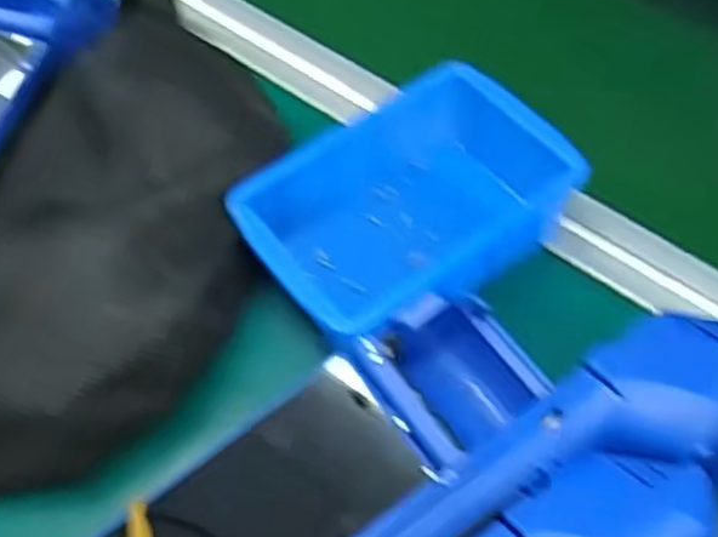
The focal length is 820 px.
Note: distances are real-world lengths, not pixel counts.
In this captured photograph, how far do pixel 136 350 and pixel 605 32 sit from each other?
0.683 metres

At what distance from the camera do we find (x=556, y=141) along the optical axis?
383mm

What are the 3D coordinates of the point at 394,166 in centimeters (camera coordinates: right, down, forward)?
(1.9, -5.4, 43.3)

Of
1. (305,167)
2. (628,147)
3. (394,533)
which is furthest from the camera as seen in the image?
(628,147)

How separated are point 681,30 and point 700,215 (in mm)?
186

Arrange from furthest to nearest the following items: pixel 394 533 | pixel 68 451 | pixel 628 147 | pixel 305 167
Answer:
pixel 628 147
pixel 305 167
pixel 68 451
pixel 394 533

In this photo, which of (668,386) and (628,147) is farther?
(628,147)

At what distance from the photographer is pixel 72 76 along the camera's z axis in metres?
0.446

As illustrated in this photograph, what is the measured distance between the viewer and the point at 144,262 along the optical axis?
364 mm

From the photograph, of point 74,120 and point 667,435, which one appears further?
point 74,120

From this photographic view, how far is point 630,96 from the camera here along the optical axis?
82.8 centimetres

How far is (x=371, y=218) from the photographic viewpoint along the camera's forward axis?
1.391 ft

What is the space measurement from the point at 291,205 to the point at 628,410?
0.191 metres

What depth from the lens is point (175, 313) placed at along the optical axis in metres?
0.354

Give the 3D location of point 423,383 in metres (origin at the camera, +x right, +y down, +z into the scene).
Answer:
(0.030, 0.053, 0.379)

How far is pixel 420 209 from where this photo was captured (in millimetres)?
428

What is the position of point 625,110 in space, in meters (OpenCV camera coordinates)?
(0.271, -0.161, 0.833)

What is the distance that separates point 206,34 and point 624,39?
0.508 metres

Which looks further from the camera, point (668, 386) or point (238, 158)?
point (238, 158)

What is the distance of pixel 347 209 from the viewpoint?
0.422 m

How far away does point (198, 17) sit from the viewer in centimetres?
49.9

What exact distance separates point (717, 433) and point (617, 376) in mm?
38

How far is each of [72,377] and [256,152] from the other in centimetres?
13.9
